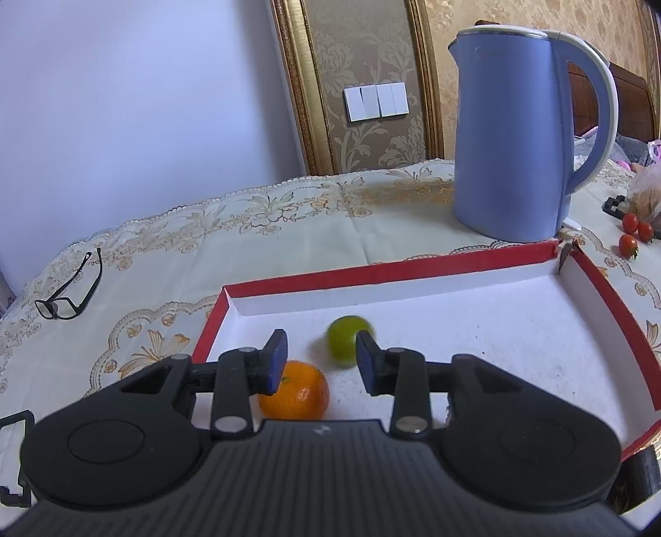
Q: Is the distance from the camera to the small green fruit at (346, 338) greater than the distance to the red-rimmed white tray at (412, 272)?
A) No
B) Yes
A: A) No
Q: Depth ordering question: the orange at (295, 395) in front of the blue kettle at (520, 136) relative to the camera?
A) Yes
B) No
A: A) Yes
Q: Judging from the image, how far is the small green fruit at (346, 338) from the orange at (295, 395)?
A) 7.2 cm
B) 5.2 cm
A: B) 5.2 cm
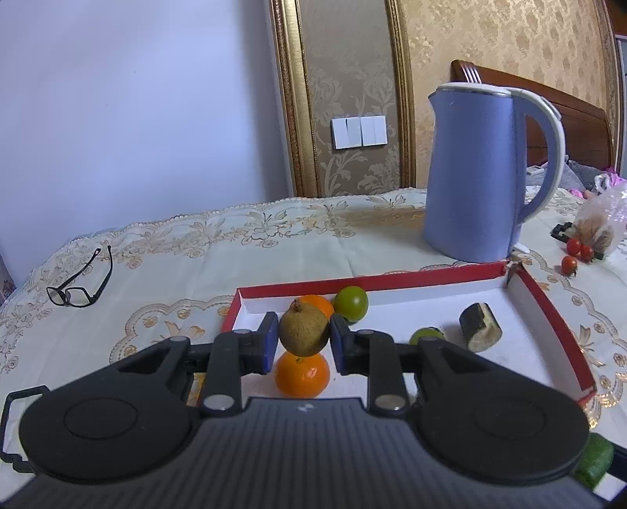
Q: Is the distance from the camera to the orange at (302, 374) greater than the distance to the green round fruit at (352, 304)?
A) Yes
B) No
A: B) No
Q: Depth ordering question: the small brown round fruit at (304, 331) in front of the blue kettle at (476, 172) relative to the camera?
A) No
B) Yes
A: B) Yes
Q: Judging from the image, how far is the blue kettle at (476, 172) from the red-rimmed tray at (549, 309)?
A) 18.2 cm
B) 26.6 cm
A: A) 18.2 cm
